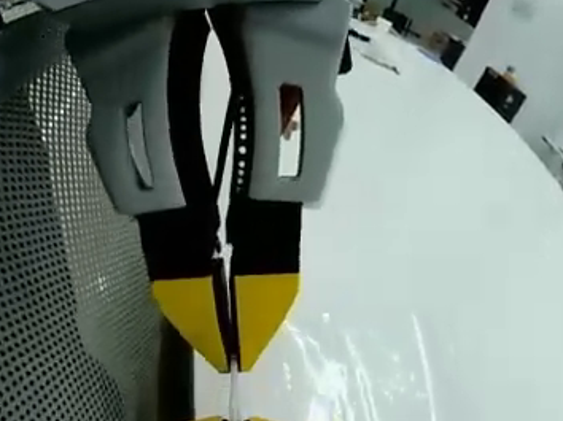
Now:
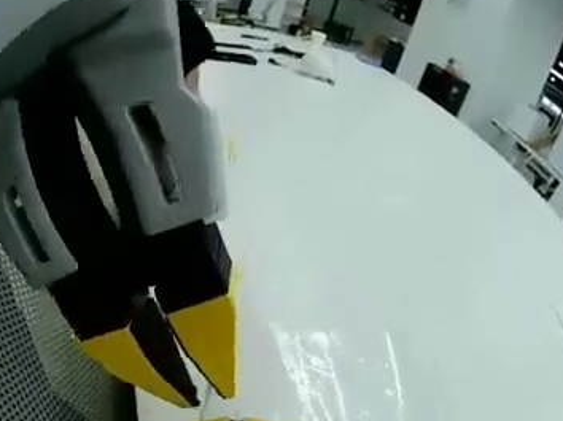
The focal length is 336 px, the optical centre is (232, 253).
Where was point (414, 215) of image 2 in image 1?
[462, 219]
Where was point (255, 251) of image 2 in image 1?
[307, 231]
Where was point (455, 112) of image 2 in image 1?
[509, 119]
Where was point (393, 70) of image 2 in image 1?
[451, 67]
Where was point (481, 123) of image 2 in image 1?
[532, 136]
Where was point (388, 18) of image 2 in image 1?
[450, 15]
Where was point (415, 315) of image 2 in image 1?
[452, 321]
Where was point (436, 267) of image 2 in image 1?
[477, 276]
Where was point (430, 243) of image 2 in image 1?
[474, 251]
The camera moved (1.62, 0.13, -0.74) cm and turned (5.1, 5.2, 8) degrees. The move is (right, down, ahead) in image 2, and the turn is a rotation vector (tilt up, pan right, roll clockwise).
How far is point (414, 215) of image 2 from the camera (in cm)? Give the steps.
In image 1: (462, 219)
Lens distortion: too large to triangulate
Depth by eye ~ 39.9 cm
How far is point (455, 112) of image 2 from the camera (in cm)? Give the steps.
In image 1: (509, 119)
Lens distortion: too large to triangulate
Depth by eye ~ 184.9 cm
